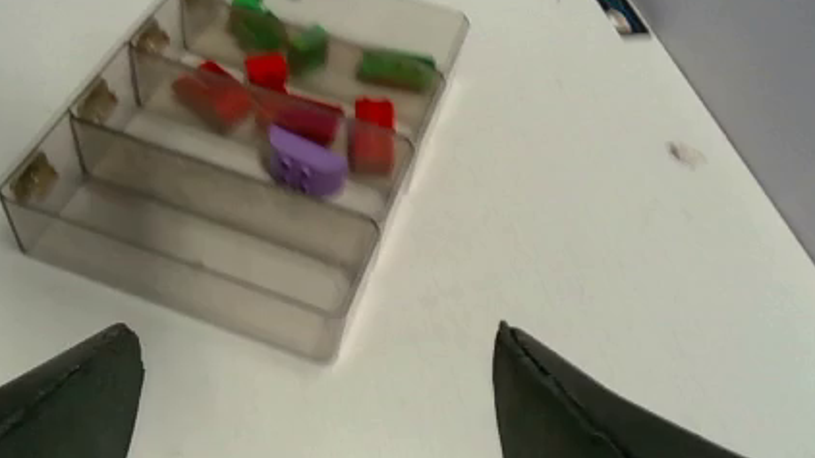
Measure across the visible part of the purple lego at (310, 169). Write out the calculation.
Physical size: about 5.7 cm
Edges: (270, 150), (342, 184)
Apparent size = sqrt((342 - 270)^2 + (184 - 150)^2) = 80 px
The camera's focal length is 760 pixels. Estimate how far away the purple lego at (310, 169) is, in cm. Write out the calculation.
Depth = focal length * physical size / apparent size = 760 * 5.7 / 80 = 54.1 cm
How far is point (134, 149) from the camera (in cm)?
51.0
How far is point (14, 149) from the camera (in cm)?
56.4
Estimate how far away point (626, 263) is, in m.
0.565
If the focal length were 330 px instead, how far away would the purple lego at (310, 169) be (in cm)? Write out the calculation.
Depth = focal length * physical size / apparent size = 330 * 5.7 / 80 = 23.5 cm
